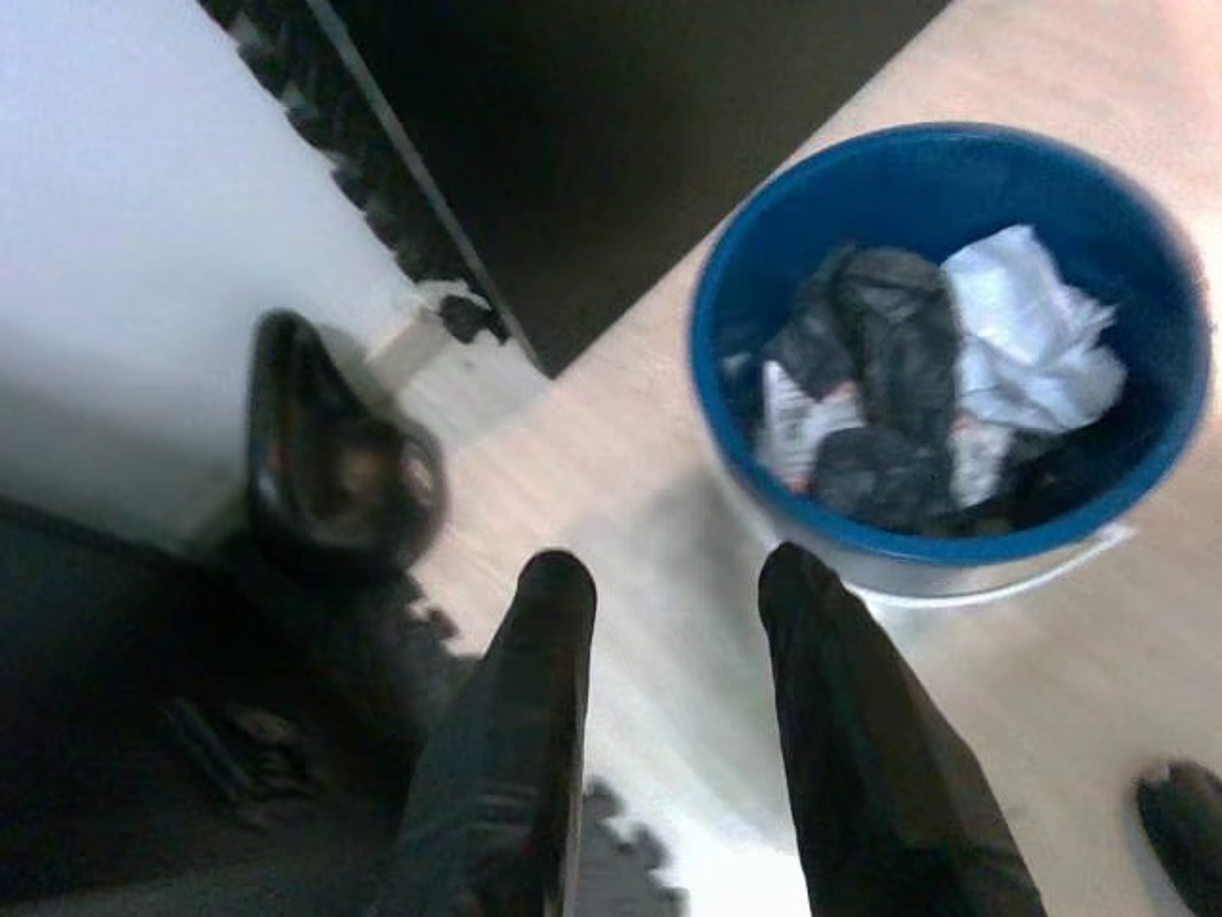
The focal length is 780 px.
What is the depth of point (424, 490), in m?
0.742
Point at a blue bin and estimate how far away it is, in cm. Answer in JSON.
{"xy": [927, 190], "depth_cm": 55.4}
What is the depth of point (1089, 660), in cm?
62.3
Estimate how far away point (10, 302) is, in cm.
52.5
